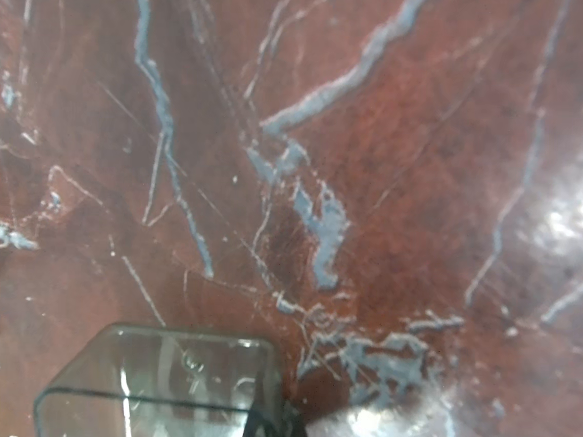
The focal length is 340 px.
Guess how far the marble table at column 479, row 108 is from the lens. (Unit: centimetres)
Roughly 6.5 centimetres.
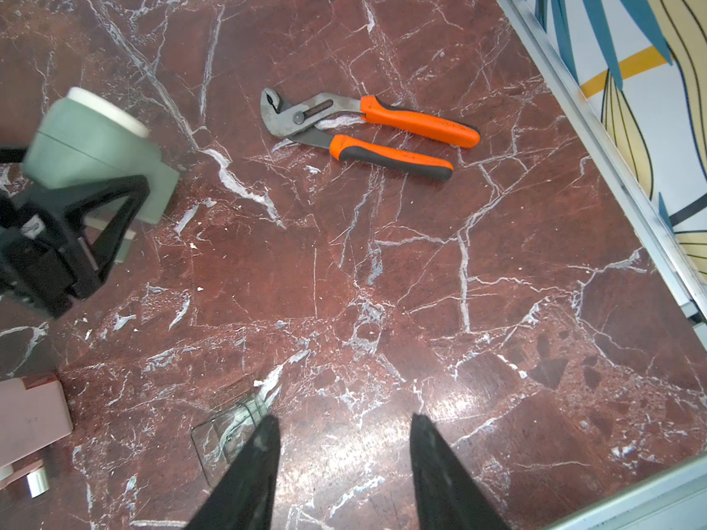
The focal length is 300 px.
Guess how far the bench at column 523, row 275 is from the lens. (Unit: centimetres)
Roughly 26.8 centimetres.
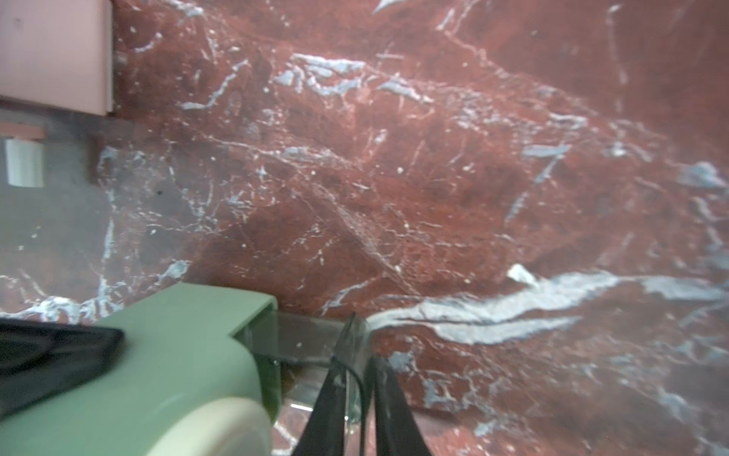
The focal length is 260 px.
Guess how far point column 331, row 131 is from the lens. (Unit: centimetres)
Roughly 9.9 centimetres.
